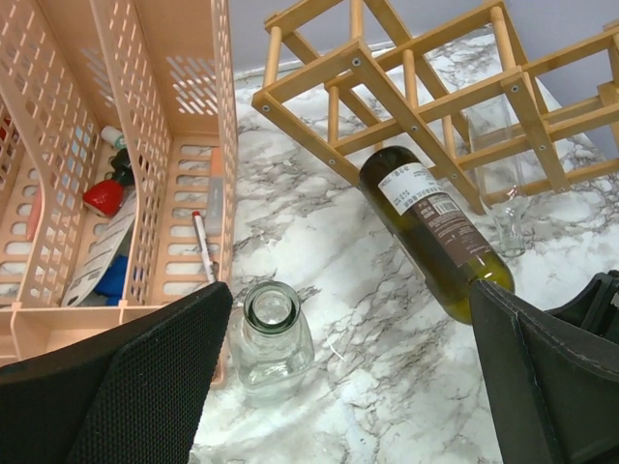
(1) Which edge of the photo, right or left, is the bottle at [449, 251] nearer to?
Solution: right
(2) To make more packing room between the gripper and the bottle at [449, 251], which direction should the bottle at [449, 251] be pushed, as seen from the camera, left or right?
Solution: right
